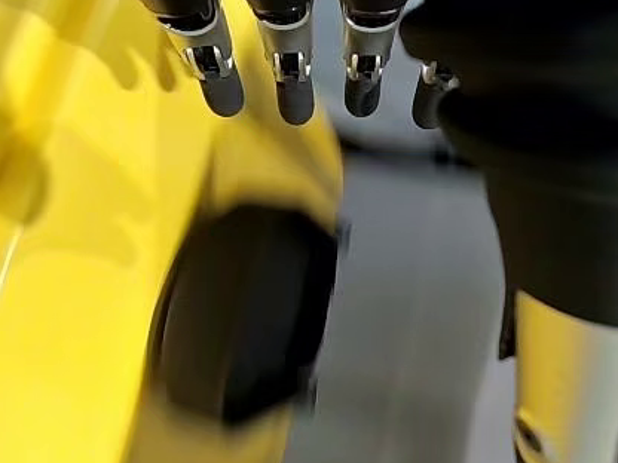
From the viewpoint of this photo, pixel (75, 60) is 4.5 in away.
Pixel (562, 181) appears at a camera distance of 1.8 in.
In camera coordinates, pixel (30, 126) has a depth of 4.3 in.
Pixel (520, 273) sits 2.4 in from the camera.
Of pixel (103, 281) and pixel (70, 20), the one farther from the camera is pixel (103, 281).
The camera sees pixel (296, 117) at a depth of 6.5 in.
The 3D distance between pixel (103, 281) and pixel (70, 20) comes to 3.2 in.
